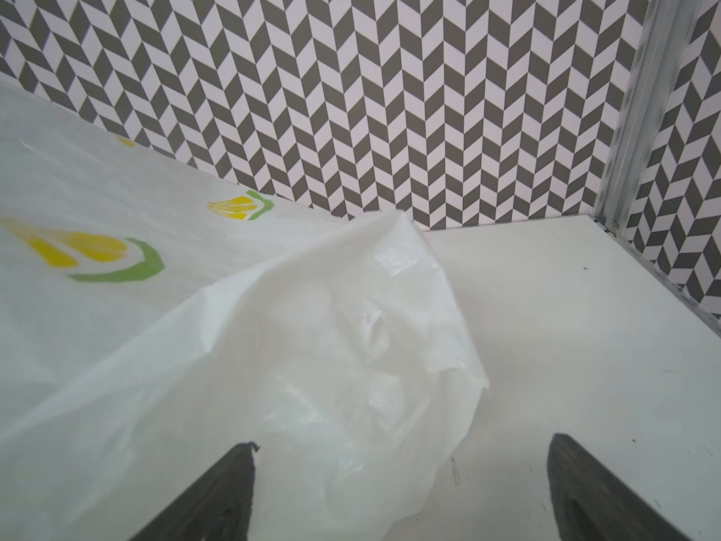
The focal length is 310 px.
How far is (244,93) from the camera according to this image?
386 mm

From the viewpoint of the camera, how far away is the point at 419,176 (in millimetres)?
412

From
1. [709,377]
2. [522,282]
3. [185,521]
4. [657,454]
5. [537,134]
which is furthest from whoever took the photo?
[537,134]

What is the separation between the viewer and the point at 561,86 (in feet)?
1.138

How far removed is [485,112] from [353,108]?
0.160 m

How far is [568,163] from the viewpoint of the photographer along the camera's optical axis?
38.6cm

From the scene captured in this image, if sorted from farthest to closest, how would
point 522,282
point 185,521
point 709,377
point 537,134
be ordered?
point 537,134, point 522,282, point 709,377, point 185,521

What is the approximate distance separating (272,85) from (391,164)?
16.6 centimetres

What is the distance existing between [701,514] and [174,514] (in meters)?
0.243

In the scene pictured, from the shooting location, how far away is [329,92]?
375 mm

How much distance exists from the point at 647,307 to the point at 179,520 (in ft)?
1.155

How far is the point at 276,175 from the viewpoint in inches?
17.02

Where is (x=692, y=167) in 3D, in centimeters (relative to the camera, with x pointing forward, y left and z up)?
(29.0, -33.2, 9.7)

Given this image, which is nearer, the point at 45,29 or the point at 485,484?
the point at 485,484

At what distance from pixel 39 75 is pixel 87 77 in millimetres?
55

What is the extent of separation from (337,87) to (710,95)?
36.6 cm

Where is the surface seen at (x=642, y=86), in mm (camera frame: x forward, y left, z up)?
(327, -312, 192)

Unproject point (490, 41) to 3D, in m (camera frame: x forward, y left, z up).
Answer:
(0.335, -0.143, 0.234)

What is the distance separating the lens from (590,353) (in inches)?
9.12

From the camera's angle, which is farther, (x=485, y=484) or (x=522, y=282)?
(x=522, y=282)

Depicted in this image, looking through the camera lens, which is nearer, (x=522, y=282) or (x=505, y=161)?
(x=522, y=282)

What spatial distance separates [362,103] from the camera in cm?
37.8

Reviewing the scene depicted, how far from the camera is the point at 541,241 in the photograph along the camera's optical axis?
0.357m
